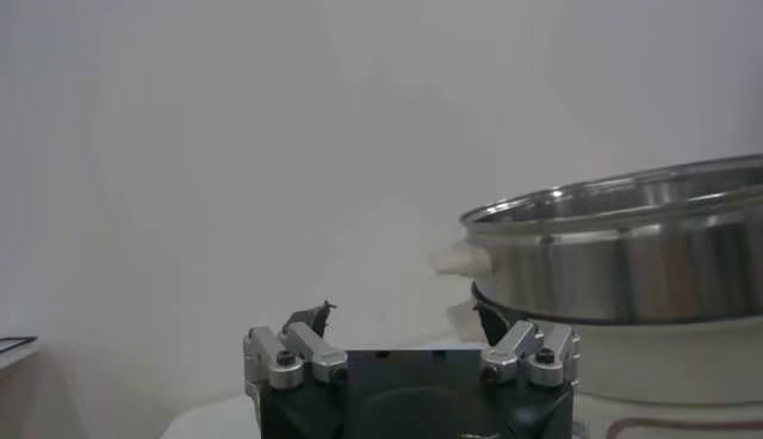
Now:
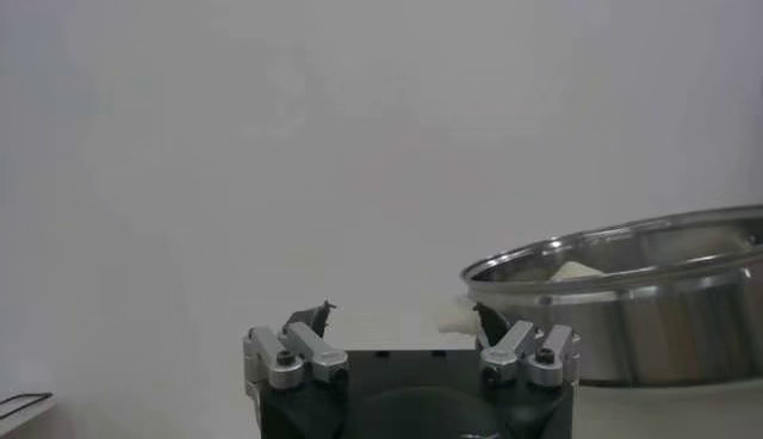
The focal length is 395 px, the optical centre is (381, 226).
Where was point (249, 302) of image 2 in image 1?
[240, 250]
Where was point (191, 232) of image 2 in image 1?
[178, 177]
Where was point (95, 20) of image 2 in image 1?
out of view
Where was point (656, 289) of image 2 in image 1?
[659, 227]
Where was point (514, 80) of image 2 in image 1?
[517, 25]
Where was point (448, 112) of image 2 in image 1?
[448, 57]
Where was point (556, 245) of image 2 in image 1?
[556, 194]
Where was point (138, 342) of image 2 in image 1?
[126, 289]
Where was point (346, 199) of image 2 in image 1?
[339, 147]
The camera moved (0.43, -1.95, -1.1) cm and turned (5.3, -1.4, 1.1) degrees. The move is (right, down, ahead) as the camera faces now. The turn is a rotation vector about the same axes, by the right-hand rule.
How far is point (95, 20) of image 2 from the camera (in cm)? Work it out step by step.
In image 1: out of view, so can't triangulate
Estimated depth ~ 51.2 cm
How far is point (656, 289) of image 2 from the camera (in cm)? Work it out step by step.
In image 1: (659, 227)
Lens distortion: small
Corrected for the turn = (659, 227) rotated by (-5.3, 1.4, -1.1) degrees = (675, 258)
Shift in y = 258 - 289 = -31 px
Pixels from centre = 258 - 226 = 32 px
Depth = (focal length * move down - pixels from centre * move ahead) / shift = (395 * (-1.95) - 32 * (-1.1)) / (-31) = (-770.25 - (-35.2)) / (-31) = -735.05 / (-31) = 23.7 cm
